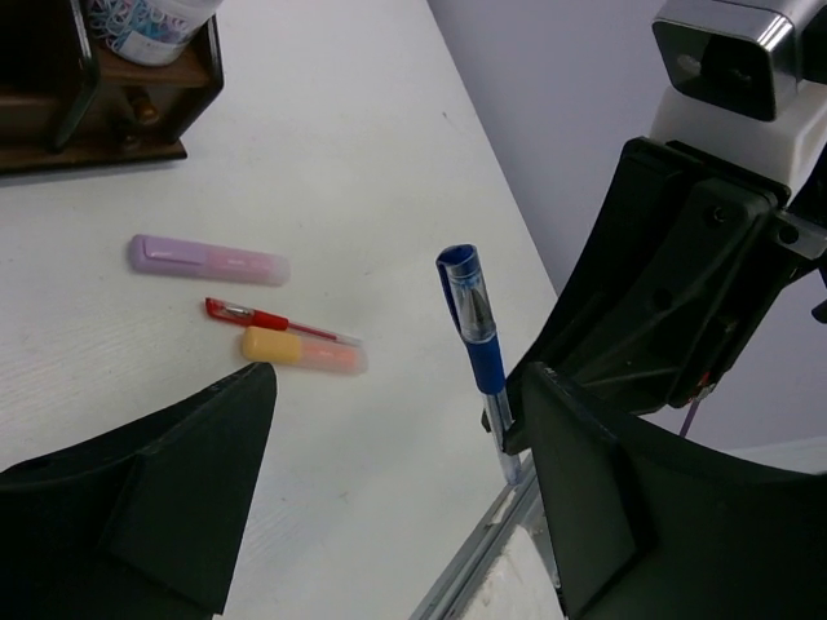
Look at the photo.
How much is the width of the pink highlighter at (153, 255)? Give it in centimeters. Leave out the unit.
2.4
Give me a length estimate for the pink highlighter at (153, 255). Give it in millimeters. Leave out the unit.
119
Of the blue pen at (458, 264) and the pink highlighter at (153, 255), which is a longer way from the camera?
pink highlighter
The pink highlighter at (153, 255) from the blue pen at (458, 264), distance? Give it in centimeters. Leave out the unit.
26.4
